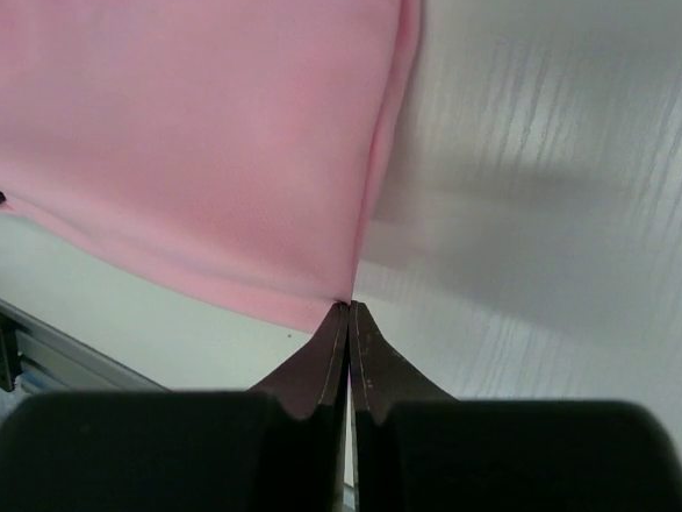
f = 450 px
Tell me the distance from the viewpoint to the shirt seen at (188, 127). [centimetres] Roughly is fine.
Close to 20 cm.

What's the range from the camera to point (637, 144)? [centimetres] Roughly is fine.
It's about 14 cm away.

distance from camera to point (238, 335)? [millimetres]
248 mm or so.

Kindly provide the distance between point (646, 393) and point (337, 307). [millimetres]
roughly 115 mm

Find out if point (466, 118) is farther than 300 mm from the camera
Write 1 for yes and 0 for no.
0

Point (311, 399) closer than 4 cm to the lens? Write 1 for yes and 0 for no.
0

